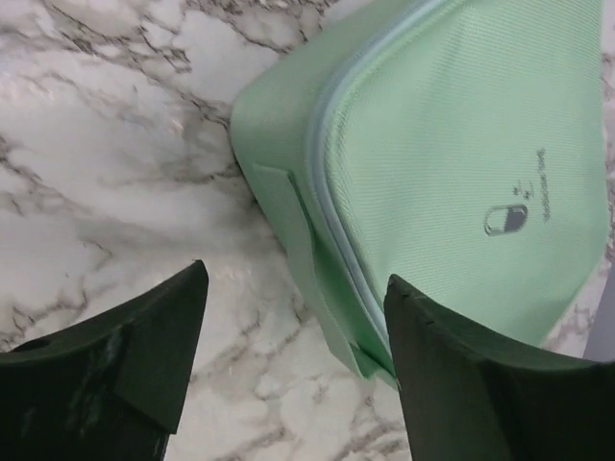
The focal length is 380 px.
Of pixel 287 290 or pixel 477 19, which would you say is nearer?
pixel 477 19

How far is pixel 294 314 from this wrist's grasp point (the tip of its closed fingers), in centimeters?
12.4

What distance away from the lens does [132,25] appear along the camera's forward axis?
17.4 centimetres

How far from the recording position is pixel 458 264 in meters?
0.208

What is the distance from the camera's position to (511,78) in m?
0.189

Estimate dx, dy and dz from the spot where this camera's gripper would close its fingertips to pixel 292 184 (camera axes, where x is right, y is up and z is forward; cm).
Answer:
(-0.1, 4.0, 1.4)

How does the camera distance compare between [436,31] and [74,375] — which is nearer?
[74,375]

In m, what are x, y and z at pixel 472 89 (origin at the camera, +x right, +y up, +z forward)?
(0.077, 0.069, 0.177)

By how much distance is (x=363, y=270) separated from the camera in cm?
16.4

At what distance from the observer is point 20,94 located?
0.521 feet

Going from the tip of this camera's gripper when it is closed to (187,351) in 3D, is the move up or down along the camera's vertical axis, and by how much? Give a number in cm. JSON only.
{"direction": "down", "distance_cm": 2.1}

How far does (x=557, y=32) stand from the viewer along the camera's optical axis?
196 millimetres

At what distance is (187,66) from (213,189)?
65 millimetres

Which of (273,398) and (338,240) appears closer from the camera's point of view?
(338,240)

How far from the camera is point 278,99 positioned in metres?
0.167

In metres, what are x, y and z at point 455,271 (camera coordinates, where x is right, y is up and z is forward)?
(0.081, -0.020, 0.207)

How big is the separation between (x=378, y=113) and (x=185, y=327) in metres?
0.107

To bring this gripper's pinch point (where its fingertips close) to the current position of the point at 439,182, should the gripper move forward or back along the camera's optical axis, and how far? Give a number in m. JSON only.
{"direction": "forward", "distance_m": 0.033}

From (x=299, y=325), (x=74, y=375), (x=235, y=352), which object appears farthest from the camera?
(x=299, y=325)

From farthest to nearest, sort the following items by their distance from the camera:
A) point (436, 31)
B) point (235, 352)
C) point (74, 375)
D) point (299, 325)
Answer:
1. point (299, 325)
2. point (235, 352)
3. point (436, 31)
4. point (74, 375)

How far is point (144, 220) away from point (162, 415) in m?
0.118

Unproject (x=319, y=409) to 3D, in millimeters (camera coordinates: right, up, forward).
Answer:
(8, -141, 303)

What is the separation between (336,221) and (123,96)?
0.121m

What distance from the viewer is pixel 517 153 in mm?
208

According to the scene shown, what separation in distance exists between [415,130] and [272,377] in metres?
0.196

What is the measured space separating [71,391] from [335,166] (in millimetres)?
107

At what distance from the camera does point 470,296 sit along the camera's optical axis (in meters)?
0.220
